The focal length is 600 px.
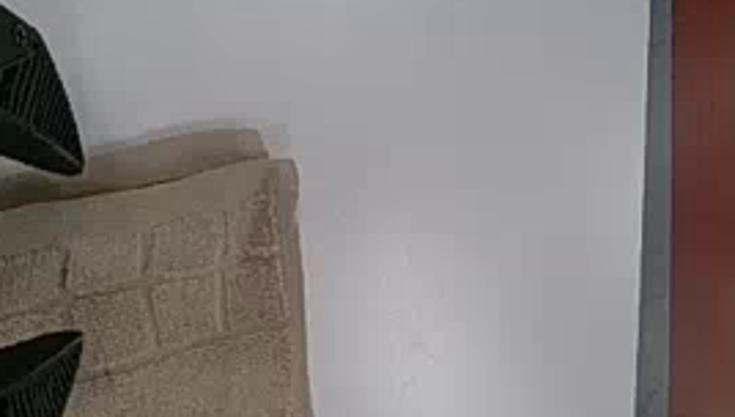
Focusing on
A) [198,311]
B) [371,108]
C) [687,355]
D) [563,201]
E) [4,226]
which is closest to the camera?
[4,226]

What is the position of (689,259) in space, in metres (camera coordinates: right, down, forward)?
(1.148, 0.189, 2.286)

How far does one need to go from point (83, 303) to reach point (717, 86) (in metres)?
2.427

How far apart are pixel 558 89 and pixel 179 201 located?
229 mm

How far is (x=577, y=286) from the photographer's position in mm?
393

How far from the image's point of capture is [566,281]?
15.18 inches

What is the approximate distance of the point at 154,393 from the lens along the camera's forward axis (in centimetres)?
22.1

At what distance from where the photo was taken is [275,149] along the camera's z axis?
248 millimetres

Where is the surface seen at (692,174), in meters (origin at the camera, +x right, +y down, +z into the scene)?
(1.104, -0.111, 2.204)

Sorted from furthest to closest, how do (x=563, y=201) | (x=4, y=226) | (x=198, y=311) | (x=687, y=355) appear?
(x=687, y=355), (x=563, y=201), (x=198, y=311), (x=4, y=226)

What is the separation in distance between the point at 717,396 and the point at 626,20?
2729 mm

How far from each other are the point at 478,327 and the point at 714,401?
9.011ft

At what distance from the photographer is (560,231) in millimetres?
374

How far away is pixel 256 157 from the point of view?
23.5cm

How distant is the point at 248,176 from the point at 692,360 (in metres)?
2.612

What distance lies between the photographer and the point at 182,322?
0.735ft

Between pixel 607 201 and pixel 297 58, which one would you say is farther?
pixel 607 201

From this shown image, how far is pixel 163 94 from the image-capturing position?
214mm

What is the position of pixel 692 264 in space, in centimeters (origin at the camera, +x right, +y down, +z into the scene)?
(116.6, 21.0, 230.1)

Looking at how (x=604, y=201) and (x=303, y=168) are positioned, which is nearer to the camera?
(x=303, y=168)

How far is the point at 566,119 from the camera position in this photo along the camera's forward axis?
36.0cm

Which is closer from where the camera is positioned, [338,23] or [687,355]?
[338,23]

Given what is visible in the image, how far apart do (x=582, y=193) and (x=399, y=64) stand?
0.535ft
